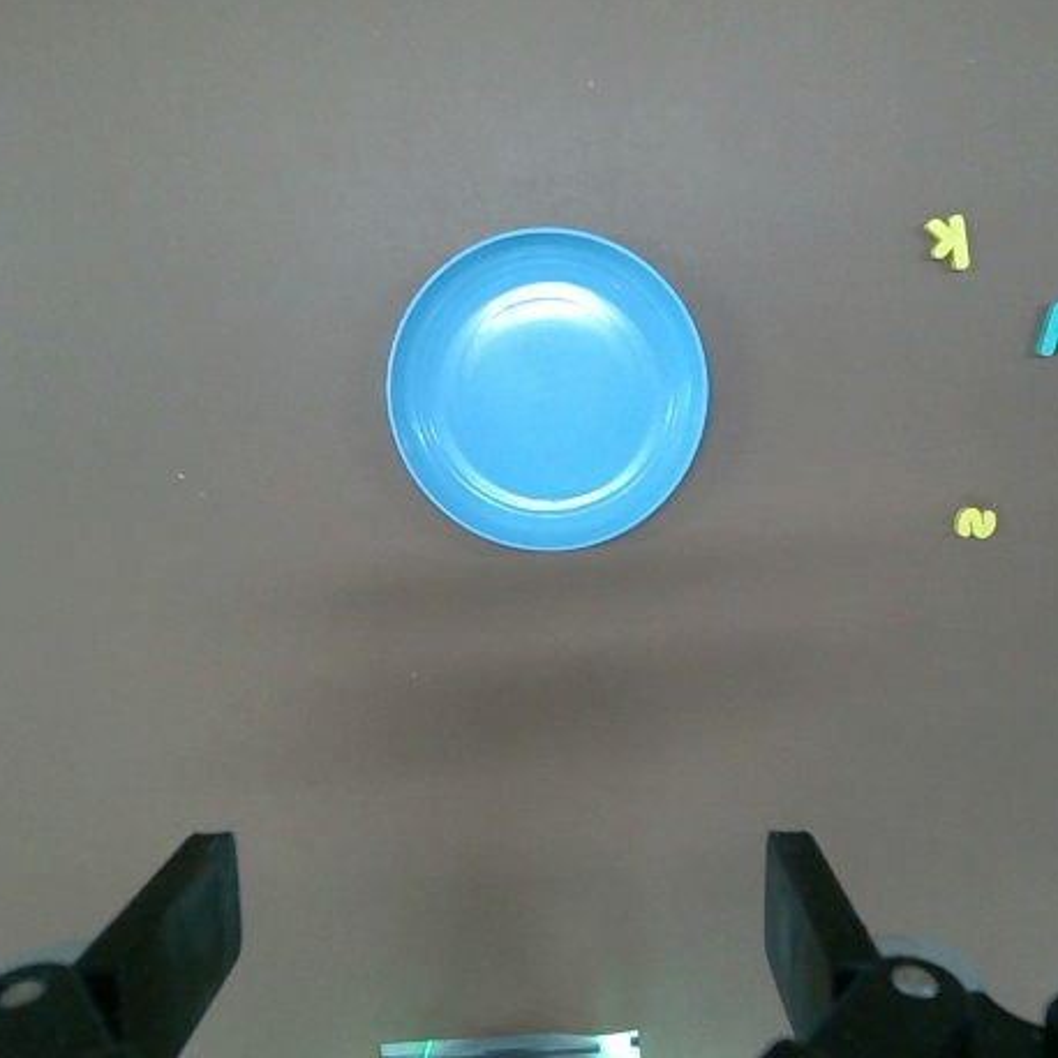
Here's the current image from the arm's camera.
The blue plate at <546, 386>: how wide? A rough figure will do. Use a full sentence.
From the image, the width of the blue plate at <546, 386> is estimated at 20 cm.
